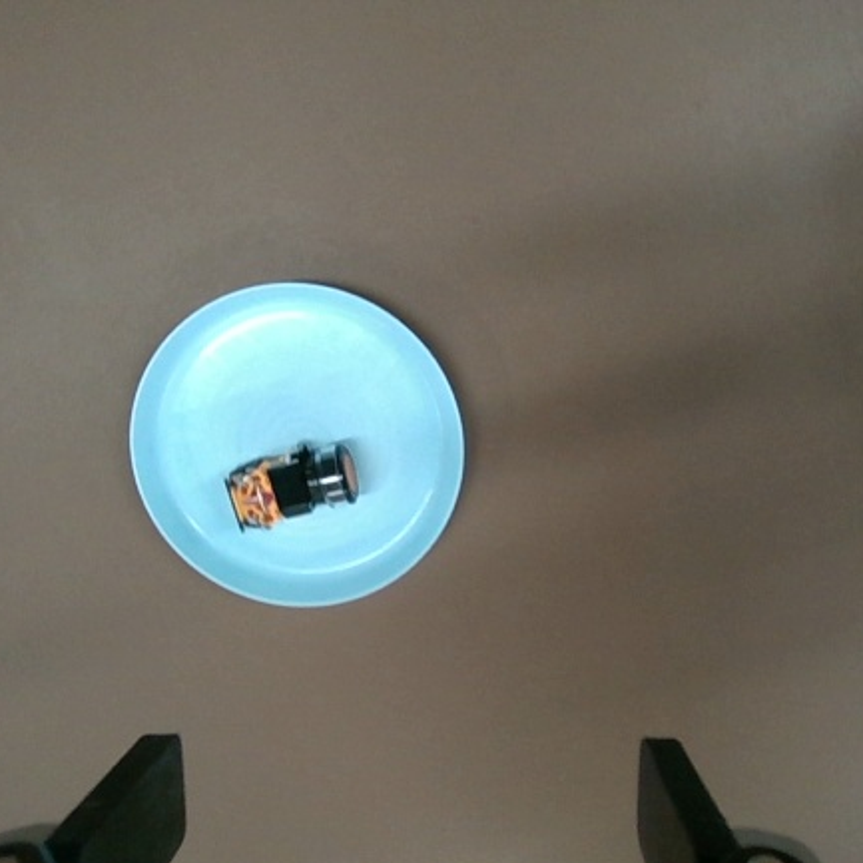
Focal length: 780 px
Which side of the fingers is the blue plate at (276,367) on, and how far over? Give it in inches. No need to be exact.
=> 4 in left
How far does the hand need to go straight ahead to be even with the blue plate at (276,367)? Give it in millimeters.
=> Approx. 275 mm
